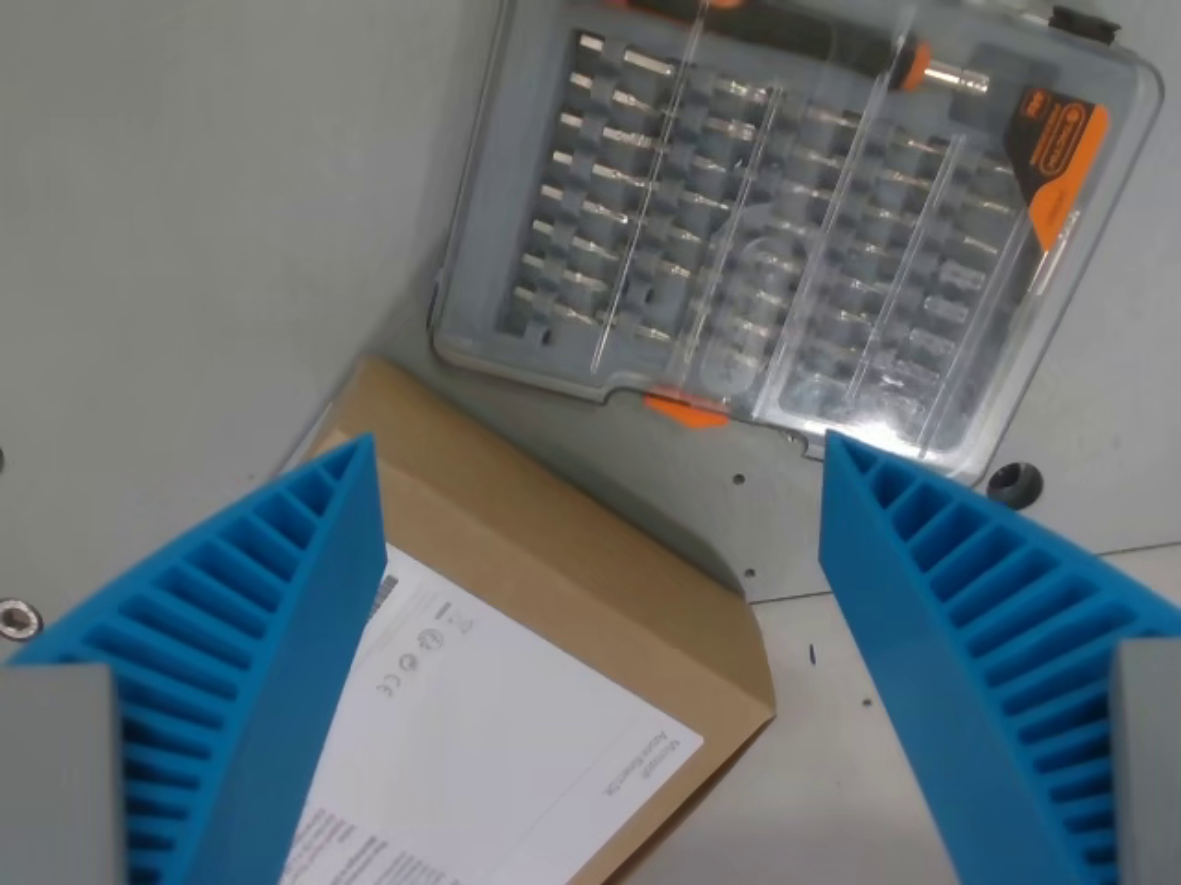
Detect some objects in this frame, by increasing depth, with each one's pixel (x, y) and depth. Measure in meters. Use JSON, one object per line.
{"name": "orange black screwdriver", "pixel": [866, 50], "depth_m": 0.293}
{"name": "brown cardboard box", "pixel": [458, 498], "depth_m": 0.301}
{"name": "clear plastic screwdriver case", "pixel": [803, 222], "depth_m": 0.310}
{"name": "metal screwdriver bit", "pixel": [589, 283], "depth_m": 0.318}
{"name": "metal screwdriver bit", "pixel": [943, 308], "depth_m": 0.318}
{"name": "metal screwdriver bit", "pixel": [940, 347], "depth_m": 0.323}
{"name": "metal screwdriver bit", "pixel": [886, 362], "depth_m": 0.326}

